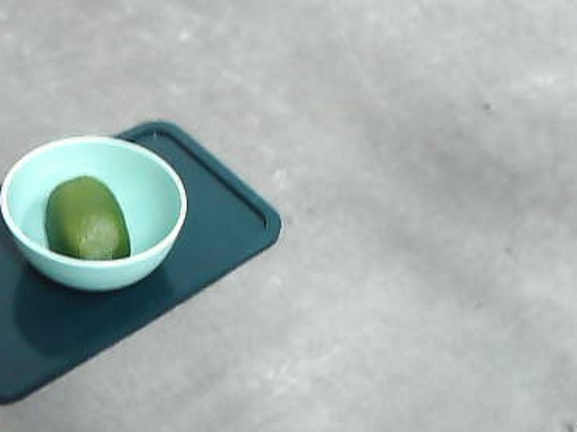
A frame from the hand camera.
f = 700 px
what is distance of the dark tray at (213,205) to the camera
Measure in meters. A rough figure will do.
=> 0.56 m
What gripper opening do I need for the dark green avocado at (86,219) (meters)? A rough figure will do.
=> 0.05 m
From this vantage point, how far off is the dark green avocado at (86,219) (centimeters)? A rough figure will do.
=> 47 cm
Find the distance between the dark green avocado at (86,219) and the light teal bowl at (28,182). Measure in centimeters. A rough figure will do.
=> 6 cm
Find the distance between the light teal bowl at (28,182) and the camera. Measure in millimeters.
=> 491 mm
